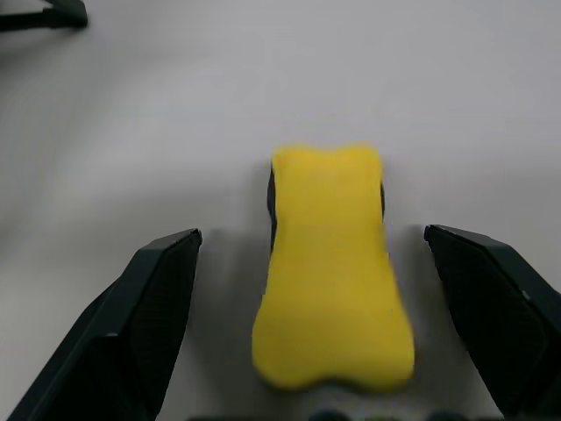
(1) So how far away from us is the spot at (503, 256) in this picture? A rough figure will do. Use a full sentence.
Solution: By my estimate, the spot at (503, 256) is 3 inches from the camera.
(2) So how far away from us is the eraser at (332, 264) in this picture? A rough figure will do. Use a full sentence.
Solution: By my estimate, the eraser at (332, 264) is 3 inches from the camera.
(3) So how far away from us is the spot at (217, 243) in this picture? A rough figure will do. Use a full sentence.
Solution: By my estimate, the spot at (217, 243) is 4 inches from the camera.
